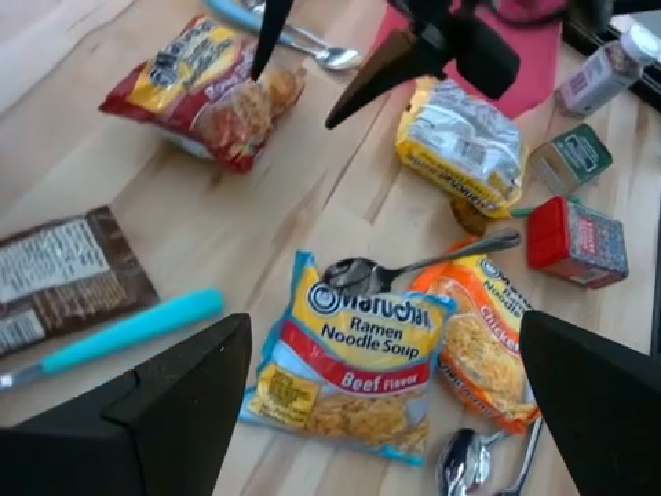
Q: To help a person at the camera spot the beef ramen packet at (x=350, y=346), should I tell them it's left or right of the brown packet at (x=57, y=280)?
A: right
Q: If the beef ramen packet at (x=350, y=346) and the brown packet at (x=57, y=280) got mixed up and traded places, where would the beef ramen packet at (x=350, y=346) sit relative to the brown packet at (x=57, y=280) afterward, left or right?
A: left
